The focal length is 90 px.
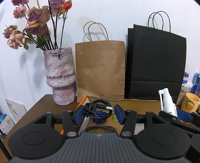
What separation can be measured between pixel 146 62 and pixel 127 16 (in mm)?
228

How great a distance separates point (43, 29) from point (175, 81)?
1.706 ft

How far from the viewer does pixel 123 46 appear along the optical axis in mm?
335

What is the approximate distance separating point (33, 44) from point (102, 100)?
0.531m

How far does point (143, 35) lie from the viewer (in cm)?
25.9

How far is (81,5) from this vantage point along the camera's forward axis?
31.8cm

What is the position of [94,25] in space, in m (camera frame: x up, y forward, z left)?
(0.255, 0.356, 0.024)

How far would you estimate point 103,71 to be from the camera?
35.7 centimetres

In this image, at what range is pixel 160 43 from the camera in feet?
0.844

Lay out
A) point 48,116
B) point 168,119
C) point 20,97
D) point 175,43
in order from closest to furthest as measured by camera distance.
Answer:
point 48,116
point 168,119
point 175,43
point 20,97

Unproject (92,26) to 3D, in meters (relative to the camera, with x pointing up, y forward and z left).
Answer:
(0.252, 0.358, 0.033)

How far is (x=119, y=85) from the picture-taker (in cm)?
36.4

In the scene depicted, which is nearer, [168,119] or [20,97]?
[168,119]

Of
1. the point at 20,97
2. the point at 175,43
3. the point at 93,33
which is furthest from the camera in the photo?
the point at 20,97

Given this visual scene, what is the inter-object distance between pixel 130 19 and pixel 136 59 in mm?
207

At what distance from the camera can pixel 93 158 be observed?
0.038 metres

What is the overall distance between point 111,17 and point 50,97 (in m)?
0.494

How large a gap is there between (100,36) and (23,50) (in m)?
0.501

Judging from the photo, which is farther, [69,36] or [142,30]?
[69,36]

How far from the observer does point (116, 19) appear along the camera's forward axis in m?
0.333

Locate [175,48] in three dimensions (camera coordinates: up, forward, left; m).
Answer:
(0.134, 0.248, -0.290)

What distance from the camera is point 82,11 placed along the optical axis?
0.330m

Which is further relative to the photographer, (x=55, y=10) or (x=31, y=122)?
(x=55, y=10)
